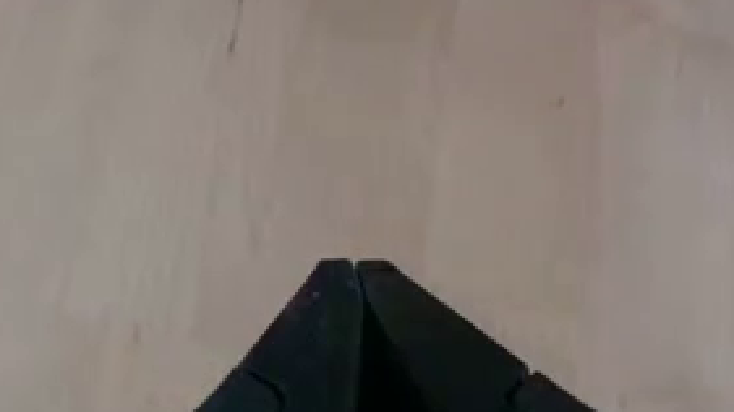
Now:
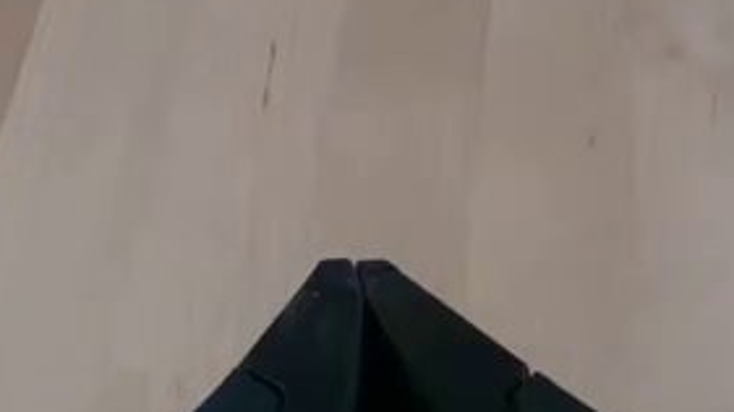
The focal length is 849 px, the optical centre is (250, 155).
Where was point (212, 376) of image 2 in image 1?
[168, 325]
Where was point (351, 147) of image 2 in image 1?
[317, 99]
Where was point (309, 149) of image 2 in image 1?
[274, 100]
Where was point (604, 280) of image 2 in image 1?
[564, 240]
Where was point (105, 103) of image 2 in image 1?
[67, 45]
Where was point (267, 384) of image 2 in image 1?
on the gripper
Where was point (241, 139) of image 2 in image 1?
[205, 87]
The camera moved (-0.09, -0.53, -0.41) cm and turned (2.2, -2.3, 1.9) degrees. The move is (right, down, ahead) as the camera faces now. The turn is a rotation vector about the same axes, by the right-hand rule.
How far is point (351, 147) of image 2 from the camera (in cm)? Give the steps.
Match in image 1: (317, 99)
Lens distortion: small
With the camera's turn undone = (317, 99) rotated by (-2.2, 2.3, -1.9) degrees = (350, 129)
Disparity in y = 129 - 147 = -18 px
Pixels from centre = 129 - 155 = -26 px
Depth = (focal length × move down - pixels from centre × move ahead) / disparity = (849 × (-0.53) - (-26) × (-0.41)) / (-18) = (-449.97 - 10.66) / (-18) = -460.63 / (-18) = 25.6 cm
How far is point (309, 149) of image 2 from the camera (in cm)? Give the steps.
Match in image 1: (274, 100)
Lens distortion: small
With the camera's turn undone = (274, 100) rotated by (-2.2, 2.3, -1.9) degrees = (307, 131)
Disparity in y = 131 - 149 = -18 px
Pixels from centre = 131 - 155 = -24 px
Depth = (focal length × move down - pixels from centre × move ahead) / disparity = (849 × (-0.53) - (-24) × (-0.41)) / (-18) = (-449.97 - 9.84) / (-18) = -459.81 / (-18) = 25.5 cm
